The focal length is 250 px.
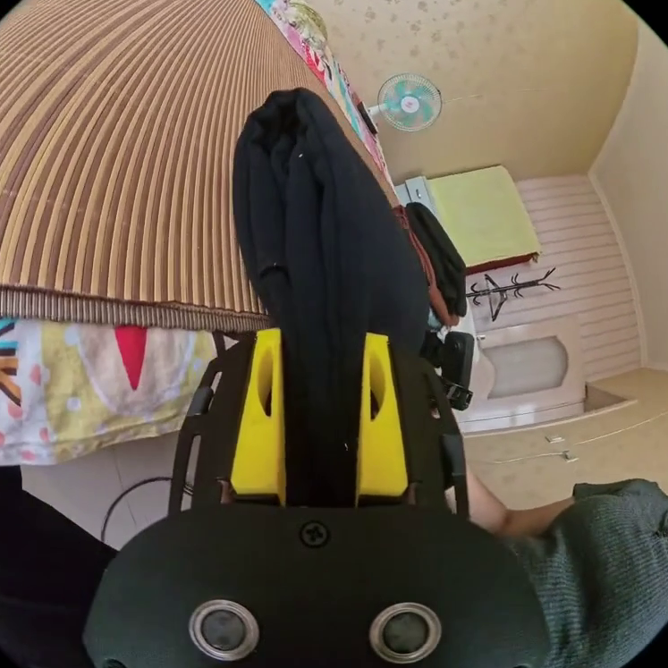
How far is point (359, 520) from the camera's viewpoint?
4.8 cm

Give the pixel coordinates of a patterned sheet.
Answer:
(54, 392)

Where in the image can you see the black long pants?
(323, 240)

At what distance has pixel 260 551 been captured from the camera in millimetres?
41

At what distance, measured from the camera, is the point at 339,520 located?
1.88 inches

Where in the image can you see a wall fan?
[410,102]

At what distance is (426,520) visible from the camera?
0.047 meters

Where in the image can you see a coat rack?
(511,289)

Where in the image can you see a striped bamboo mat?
(89, 169)

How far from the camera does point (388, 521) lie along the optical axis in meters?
0.047
